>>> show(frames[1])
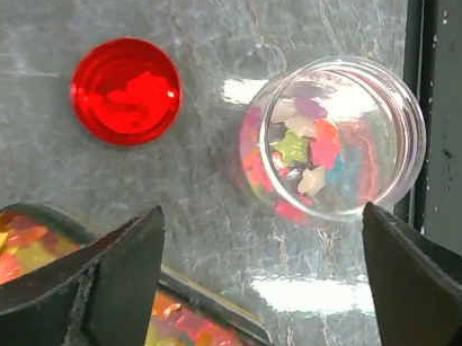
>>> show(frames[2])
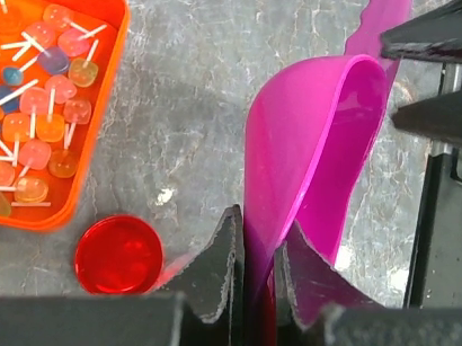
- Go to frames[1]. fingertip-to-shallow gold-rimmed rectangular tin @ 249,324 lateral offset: Left: 8 mm
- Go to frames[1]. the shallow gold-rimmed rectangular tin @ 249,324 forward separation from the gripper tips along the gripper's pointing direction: 11 mm
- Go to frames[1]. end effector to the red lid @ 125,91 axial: 123 mm
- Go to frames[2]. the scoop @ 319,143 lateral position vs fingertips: Right: 16 mm
